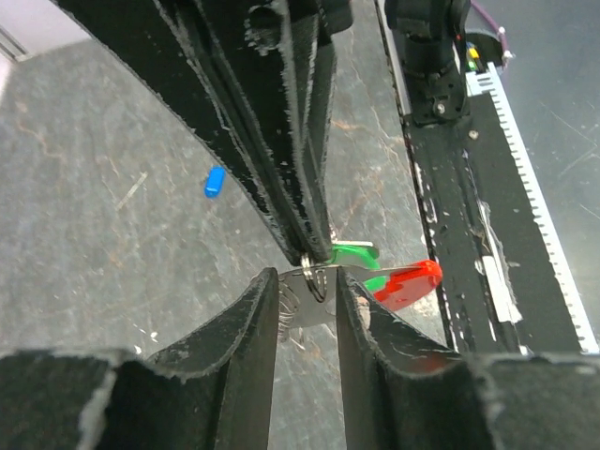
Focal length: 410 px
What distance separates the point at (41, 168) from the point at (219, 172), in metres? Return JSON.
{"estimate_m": 0.322}
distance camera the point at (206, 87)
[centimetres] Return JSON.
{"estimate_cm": 9.8}
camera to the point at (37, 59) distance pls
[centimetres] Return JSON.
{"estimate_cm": 79.5}
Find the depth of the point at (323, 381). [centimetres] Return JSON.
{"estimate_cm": 41.6}
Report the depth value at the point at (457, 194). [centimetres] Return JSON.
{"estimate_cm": 46.4}
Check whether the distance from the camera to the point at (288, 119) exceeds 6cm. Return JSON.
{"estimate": true}
